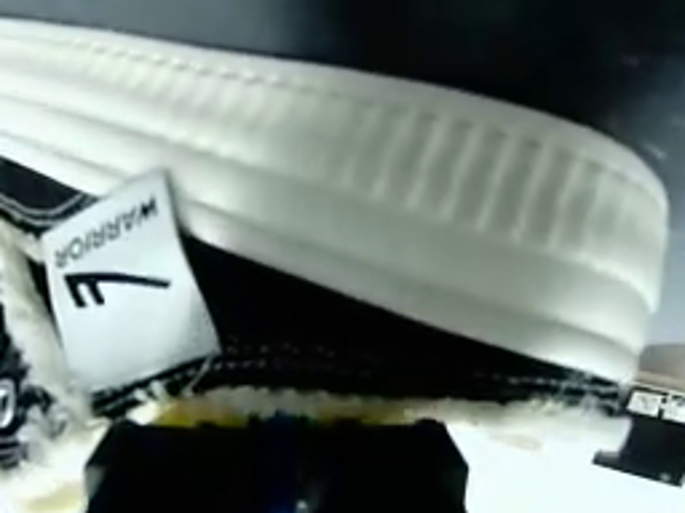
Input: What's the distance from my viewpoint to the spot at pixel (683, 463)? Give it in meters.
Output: 2.389 m.
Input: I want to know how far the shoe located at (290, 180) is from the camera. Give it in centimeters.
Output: 9.2 cm.
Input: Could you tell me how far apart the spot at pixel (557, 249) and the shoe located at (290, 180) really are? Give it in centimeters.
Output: 4.5 cm.
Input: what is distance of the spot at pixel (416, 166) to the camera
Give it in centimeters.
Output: 8.6 cm.
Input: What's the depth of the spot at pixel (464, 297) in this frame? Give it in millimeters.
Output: 85 mm.
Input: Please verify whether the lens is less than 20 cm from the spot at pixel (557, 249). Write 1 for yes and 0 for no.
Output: 1
